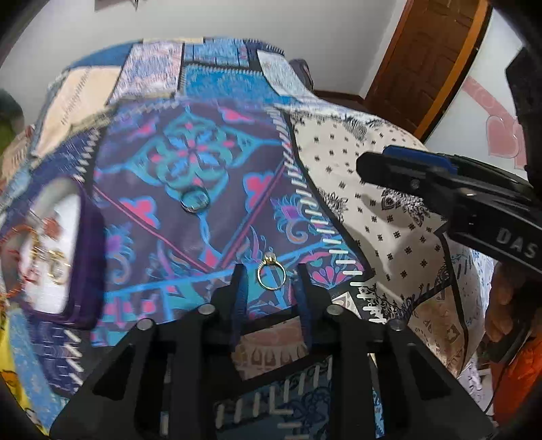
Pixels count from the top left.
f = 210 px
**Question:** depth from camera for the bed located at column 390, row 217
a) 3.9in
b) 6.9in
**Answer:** b)

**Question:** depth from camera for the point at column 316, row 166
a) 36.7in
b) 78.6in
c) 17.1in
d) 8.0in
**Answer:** d)

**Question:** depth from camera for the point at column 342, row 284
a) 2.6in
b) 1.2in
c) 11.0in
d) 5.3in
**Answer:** d)

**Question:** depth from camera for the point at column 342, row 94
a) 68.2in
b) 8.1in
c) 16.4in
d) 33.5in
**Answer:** a)

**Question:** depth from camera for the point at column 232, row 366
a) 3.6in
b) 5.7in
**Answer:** a)

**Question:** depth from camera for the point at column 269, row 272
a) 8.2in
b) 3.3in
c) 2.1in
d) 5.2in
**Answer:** d)

